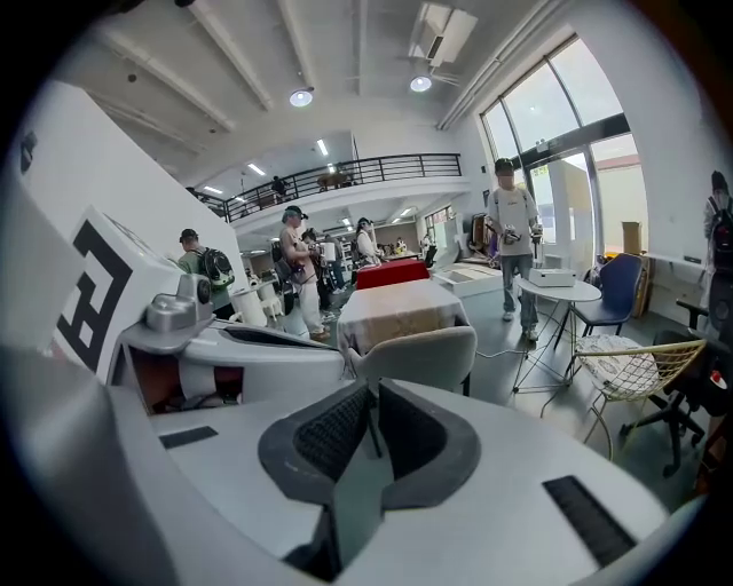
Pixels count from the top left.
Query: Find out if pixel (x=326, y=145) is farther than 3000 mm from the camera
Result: yep
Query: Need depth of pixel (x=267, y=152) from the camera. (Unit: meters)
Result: It's 3.748 m away.
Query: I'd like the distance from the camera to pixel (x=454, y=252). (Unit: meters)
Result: Around 5.030 m.
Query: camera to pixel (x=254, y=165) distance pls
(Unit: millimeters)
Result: About 3869 mm from the camera.
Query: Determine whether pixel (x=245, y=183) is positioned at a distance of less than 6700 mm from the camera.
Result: yep
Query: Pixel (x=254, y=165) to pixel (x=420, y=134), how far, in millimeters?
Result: I'd say 5032 mm.
